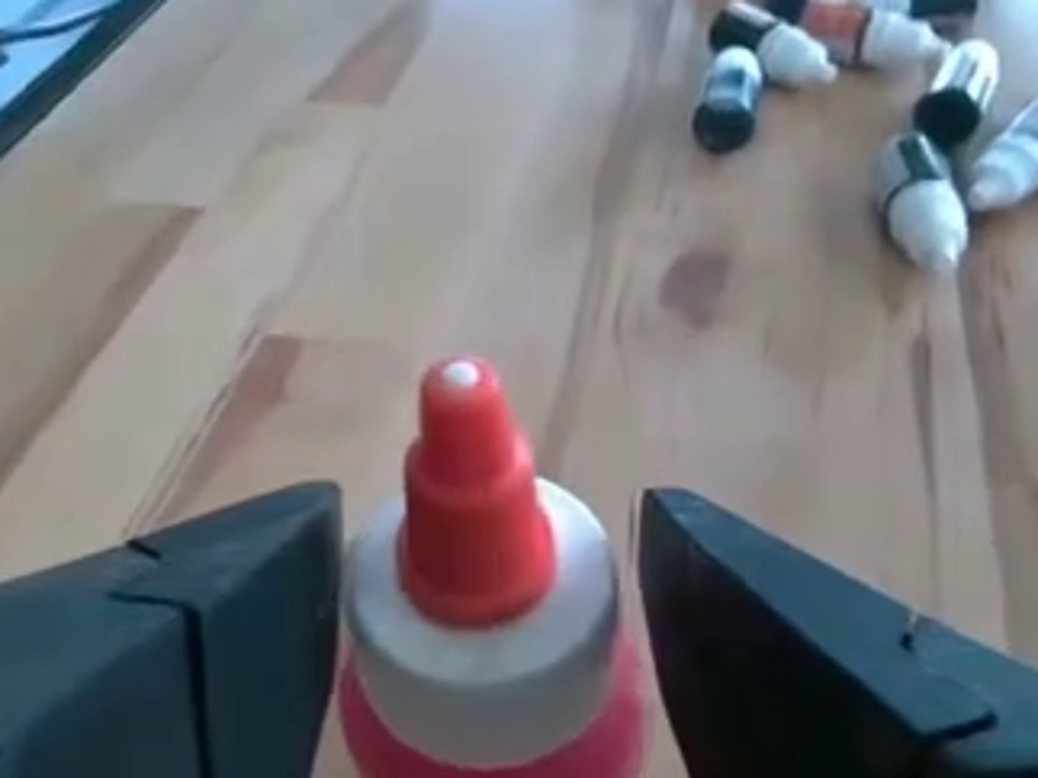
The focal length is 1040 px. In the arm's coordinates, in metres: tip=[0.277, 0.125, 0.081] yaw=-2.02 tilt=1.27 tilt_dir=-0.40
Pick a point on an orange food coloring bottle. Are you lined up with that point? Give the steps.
Orange food coloring bottle: pixel (467, 654)
Where the gripper would land if it went straight down: (504, 524)
Gap right in the image ≈ -0.004 m
Gap up in the image ≈ -0.016 m
Image right, in the arm's axes = (cos(yaw), sin(yaw)) = (cos(-2.02), sin(-2.02)) = (-0.434, -0.901)
Image up, in the arm's axes = (-sin(yaw), cos(yaw)) = (0.901, -0.434)
Move = gap right × image right + gap up × image up = -0.004 × (-0.434, -0.901) + (-0.016) × (0.901, -0.434) = (-0.013, 0.011) m
Goal = tip + move = (0.277, 0.125) + (-0.013, 0.011) = (0.264, 0.136) m
Distance to move = √((-0.013)² + 0.011²) = 0.017 m
Lined up (within 0.02 m)? 0.017 < 0.02, so yes
